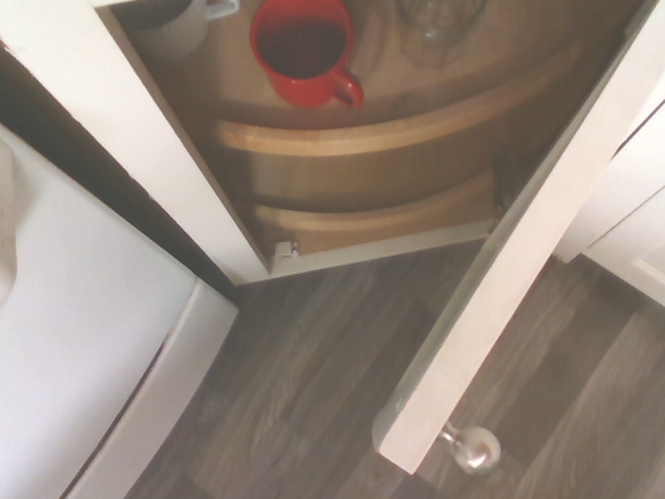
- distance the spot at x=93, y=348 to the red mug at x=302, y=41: 0.343 m
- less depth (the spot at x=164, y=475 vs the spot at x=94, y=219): The spot at x=94, y=219
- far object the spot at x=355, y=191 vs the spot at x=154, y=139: The spot at x=355, y=191
